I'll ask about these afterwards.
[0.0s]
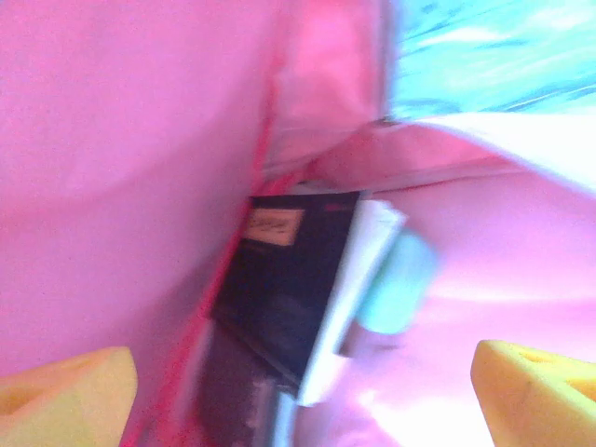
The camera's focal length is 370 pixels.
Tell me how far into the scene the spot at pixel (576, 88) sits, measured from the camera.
12.2 inches from the camera.
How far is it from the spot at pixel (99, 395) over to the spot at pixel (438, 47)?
Close to 18.7 inches.
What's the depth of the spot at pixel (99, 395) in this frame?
3.1 inches or so.
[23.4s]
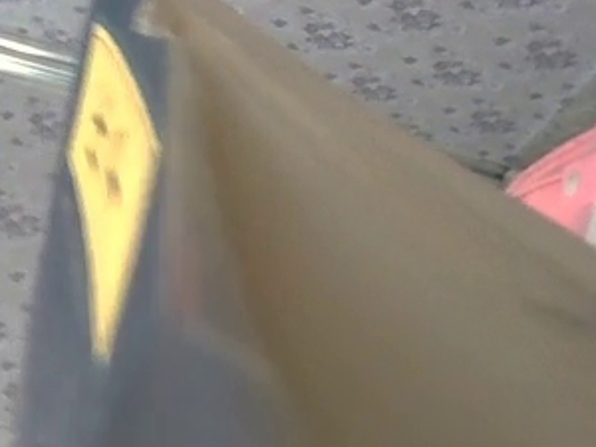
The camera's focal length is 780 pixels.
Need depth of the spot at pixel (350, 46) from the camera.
Maybe 30.0 inches.
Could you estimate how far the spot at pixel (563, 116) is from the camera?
Looks like 31.2 inches.
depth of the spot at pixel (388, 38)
The spot at pixel (388, 38) sits about 29.2 inches away.
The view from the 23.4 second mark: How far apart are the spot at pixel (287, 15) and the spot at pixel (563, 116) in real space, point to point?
It comes to 11.4 inches.
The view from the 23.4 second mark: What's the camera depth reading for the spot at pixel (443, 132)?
About 33.7 inches.
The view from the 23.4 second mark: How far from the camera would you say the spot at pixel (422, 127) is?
Around 33.7 inches.
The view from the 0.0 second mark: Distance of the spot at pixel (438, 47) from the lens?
The camera is 16.8 inches from the spot at pixel (438, 47).
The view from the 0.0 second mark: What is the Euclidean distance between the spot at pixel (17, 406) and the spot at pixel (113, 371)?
Roughly 0.7 inches.
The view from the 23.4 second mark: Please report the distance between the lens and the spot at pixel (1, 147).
31.4 inches, roughly.
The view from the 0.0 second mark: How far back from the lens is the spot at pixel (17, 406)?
I'd say 2.8 inches.
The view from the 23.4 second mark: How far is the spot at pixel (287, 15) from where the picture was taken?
Depth: 29.0 inches.
